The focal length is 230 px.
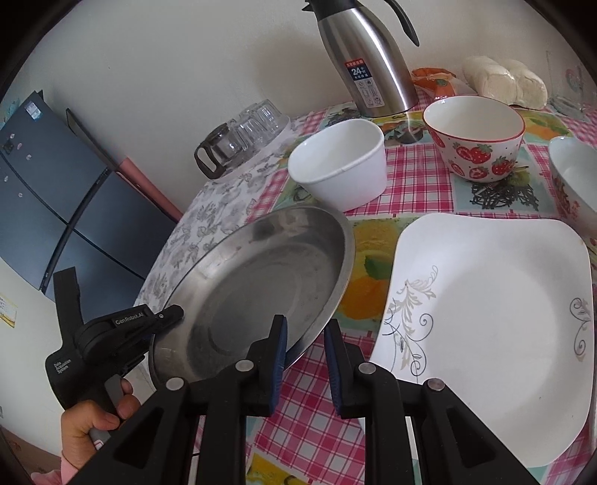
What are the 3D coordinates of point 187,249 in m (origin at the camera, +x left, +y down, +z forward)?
(0.239, -0.028, 0.432)

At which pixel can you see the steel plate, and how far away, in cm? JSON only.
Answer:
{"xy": [261, 291], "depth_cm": 21.5}

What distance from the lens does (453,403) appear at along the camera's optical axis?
0.051 meters

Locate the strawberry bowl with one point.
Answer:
(477, 138)

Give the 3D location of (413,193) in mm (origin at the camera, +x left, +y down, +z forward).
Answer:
(-117, -73, 214)

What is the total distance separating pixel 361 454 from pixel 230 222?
376mm

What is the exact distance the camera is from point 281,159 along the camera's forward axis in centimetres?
42.0

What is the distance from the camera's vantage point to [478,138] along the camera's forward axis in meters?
0.183

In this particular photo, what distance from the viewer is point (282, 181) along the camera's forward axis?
36.4 centimetres

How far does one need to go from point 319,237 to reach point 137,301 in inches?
21.01

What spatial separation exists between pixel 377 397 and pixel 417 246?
12.5cm

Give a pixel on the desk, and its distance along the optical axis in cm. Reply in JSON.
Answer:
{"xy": [309, 418], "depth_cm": 14.7}

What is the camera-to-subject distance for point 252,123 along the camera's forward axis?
1.460ft

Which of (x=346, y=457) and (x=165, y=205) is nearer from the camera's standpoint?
(x=346, y=457)

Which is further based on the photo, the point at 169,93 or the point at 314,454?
the point at 169,93

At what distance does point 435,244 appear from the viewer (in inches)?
5.92

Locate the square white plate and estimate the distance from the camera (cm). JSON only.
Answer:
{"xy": [492, 324], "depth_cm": 11.2}

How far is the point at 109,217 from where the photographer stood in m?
0.947

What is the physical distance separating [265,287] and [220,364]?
0.084 metres

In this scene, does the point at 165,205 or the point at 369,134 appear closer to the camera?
the point at 369,134

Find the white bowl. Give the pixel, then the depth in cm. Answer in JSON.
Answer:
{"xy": [343, 168], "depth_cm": 19.1}

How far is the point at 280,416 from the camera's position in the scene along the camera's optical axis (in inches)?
6.21
